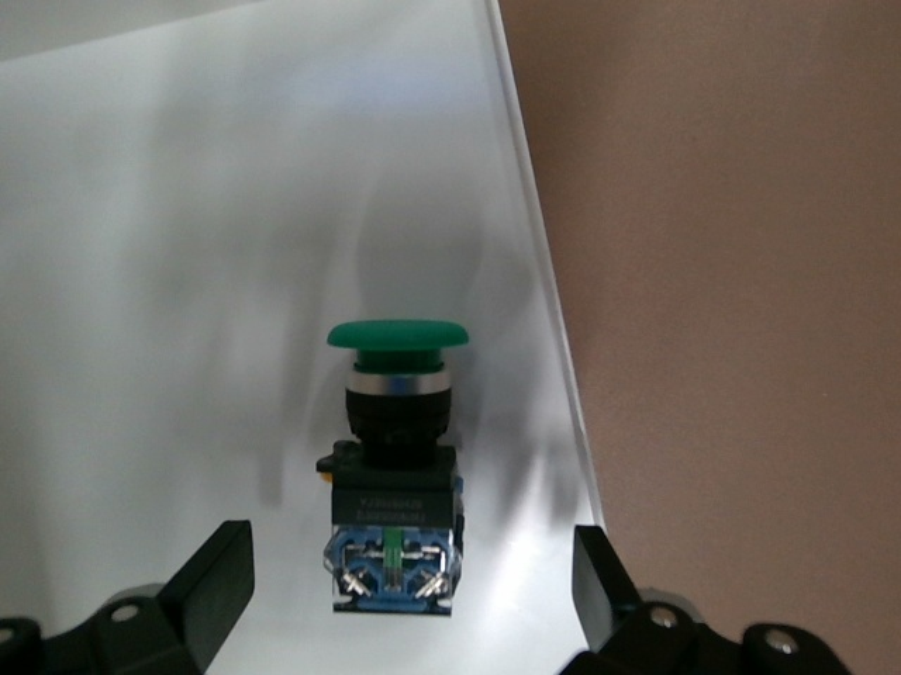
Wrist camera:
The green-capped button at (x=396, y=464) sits 28 millimetres from the gripper's fingertips.
